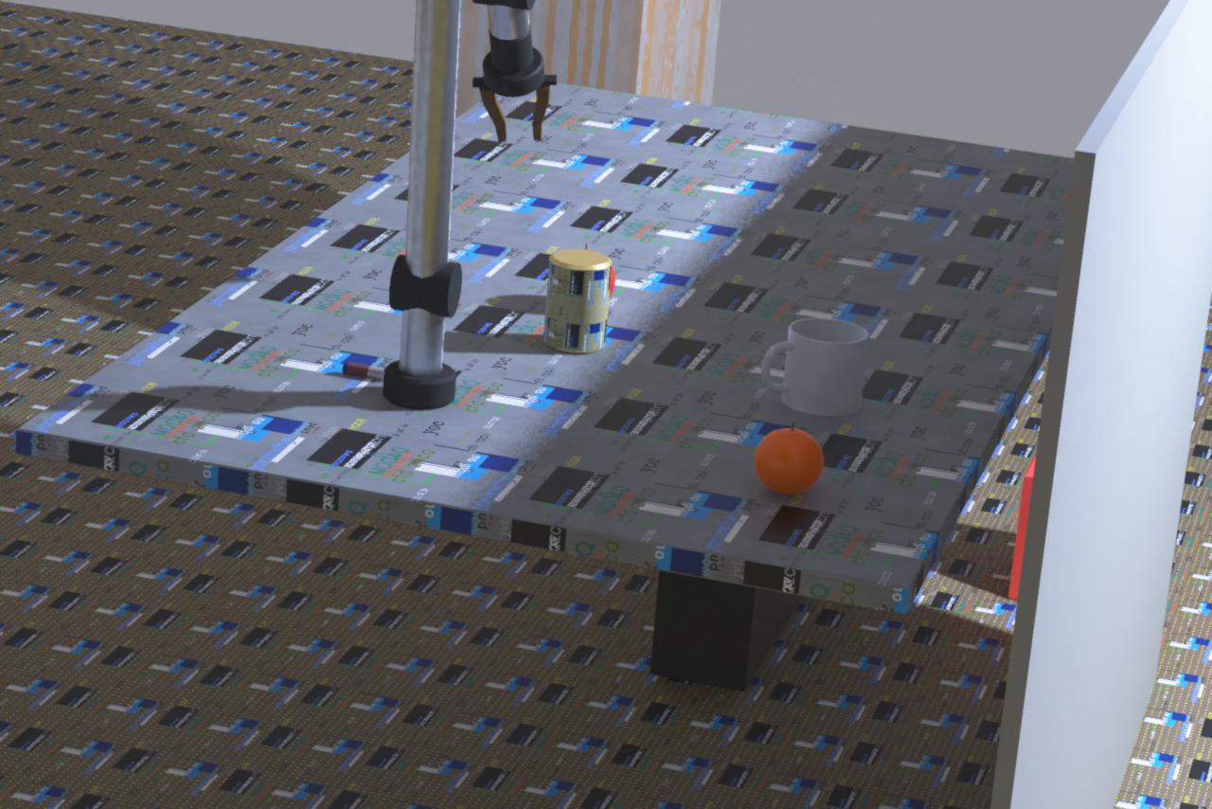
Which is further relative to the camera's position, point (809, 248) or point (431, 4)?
point (809, 248)

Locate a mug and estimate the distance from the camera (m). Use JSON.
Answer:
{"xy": [821, 367], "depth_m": 3.860}

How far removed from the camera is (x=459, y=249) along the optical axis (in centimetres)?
437.9

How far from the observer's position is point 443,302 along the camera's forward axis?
375.0 centimetres

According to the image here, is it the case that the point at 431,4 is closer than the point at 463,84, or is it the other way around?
the point at 431,4

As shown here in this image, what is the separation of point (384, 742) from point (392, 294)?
126.1 cm

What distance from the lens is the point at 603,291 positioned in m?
4.001

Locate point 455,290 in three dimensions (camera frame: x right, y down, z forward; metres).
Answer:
(-0.167, -0.127, 3.779)

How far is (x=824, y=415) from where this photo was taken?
387.9 cm

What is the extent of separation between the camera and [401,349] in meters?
3.795

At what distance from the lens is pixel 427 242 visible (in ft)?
12.253

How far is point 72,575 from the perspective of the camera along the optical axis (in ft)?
17.546

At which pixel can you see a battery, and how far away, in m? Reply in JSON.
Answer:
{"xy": [363, 370], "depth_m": 3.869}

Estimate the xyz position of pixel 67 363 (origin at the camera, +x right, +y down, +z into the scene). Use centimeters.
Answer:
(-99.8, -7.6, 629.4)

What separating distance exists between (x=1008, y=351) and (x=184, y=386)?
1.030m

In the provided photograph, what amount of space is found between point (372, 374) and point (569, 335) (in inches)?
10.47

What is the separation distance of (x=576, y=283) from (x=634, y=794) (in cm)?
104.6

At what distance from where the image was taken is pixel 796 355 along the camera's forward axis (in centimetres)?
387.4

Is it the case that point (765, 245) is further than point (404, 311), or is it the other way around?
point (765, 245)
